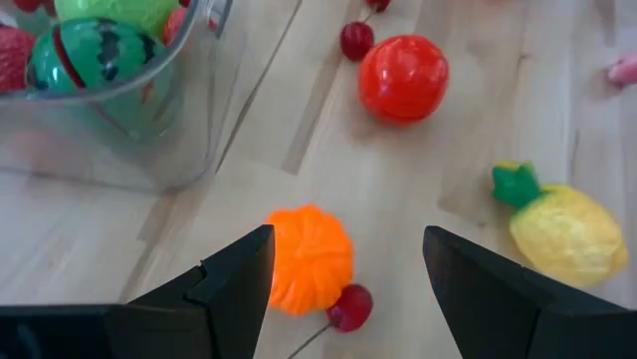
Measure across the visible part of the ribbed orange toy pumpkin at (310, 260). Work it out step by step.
Physical size ≈ 4.8 cm
Edge pixels: (308, 204), (312, 310)
Apparent size = sqrt((312 - 308)^2 + (310 - 204)^2) = 106 px
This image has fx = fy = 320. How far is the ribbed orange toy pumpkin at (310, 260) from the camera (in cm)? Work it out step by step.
Depth = focal length * physical size / apparent size = 320 * 4.8 / 106 = 14.5 cm
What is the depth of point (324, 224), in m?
0.15
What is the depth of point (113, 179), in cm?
17.4
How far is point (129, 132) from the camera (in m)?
0.14
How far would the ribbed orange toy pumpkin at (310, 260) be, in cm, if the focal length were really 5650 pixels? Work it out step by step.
Depth = focal length * physical size / apparent size = 5650 * 4.8 / 106 = 255.8 cm
